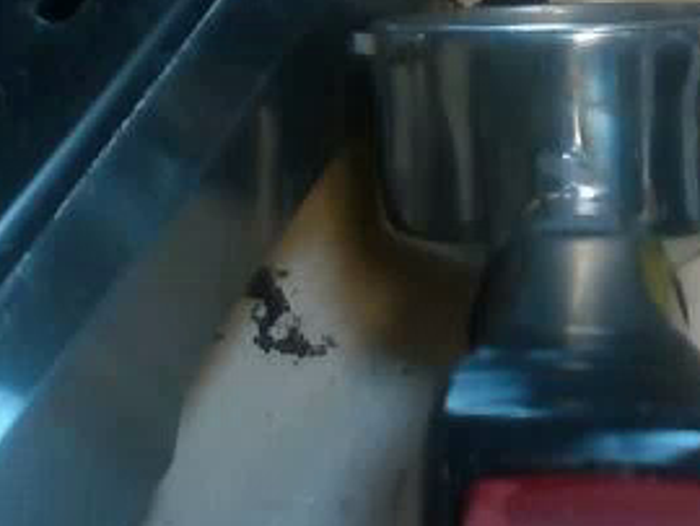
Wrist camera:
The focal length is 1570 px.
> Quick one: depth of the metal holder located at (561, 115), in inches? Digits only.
8
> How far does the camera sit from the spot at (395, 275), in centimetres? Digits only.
27
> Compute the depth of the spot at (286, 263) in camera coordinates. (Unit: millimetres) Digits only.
269
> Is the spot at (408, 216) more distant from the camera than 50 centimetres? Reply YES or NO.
NO.
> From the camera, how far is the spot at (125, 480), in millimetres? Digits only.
231
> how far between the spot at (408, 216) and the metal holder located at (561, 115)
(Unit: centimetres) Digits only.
3
